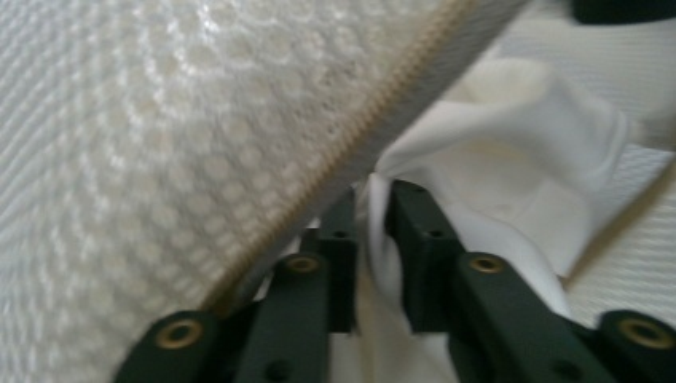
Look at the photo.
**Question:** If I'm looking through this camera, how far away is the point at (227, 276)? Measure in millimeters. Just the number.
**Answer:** 72

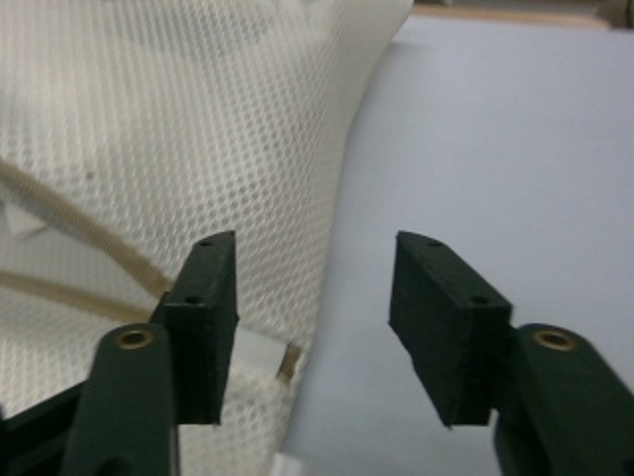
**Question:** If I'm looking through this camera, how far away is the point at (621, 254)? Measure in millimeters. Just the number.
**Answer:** 183

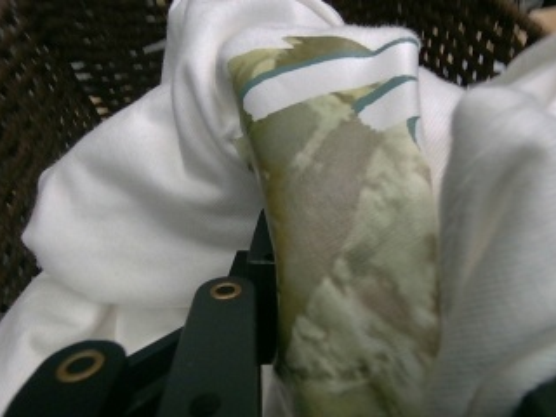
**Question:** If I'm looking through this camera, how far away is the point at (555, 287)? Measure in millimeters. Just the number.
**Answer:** 54

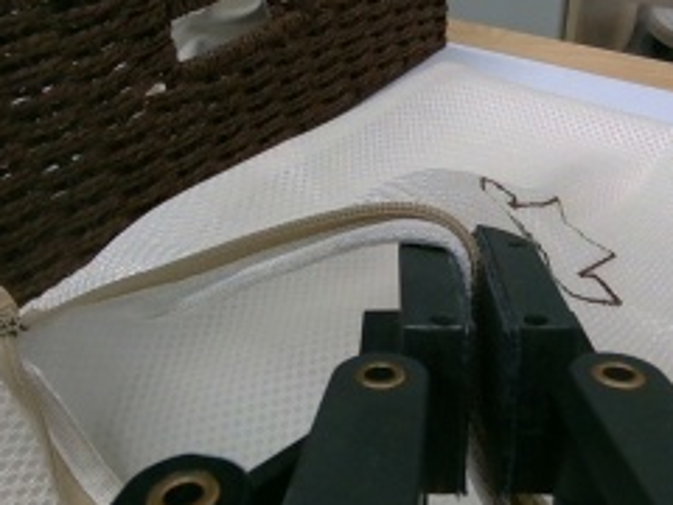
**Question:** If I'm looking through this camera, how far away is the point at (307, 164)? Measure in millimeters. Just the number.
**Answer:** 330

